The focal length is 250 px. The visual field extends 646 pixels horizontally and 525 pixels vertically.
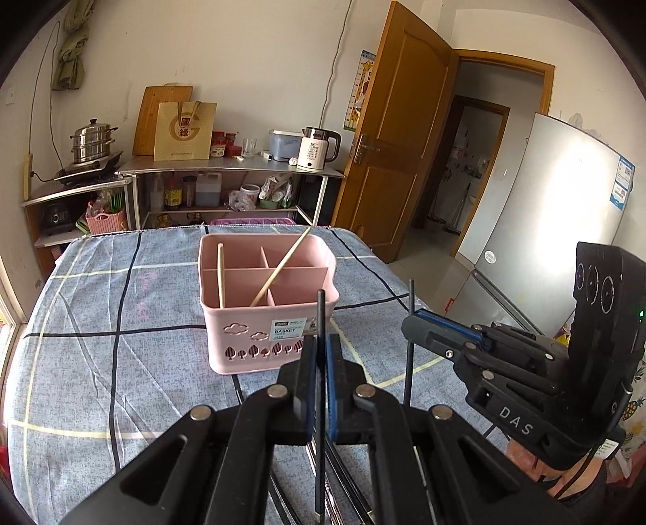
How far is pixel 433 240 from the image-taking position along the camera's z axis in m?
3.017

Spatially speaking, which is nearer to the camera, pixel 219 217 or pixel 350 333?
pixel 350 333

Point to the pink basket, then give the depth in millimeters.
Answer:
[266,323], 248 millimeters

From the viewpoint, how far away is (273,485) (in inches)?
7.01

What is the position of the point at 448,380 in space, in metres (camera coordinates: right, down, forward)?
(0.203, 0.161, 0.330)

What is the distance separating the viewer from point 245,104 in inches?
47.25

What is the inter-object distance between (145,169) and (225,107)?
0.662 m

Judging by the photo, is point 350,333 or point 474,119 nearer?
point 350,333

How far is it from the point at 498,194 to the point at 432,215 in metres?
1.256

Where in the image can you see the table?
[101,363]

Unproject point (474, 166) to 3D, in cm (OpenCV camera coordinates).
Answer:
(240.4, -173.4, 302.9)

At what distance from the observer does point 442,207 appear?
10.947 feet

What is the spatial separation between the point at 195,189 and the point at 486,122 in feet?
10.888

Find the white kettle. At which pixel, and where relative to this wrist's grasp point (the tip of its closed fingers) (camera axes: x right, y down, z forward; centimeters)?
(316, 150), offset (-1.3, -68.9, 102.5)

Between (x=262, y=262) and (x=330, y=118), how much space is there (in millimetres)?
1622

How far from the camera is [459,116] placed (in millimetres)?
2381

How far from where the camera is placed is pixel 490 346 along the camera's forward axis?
13.1 cm

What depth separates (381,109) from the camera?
114.8 centimetres

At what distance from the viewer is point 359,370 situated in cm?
9.2
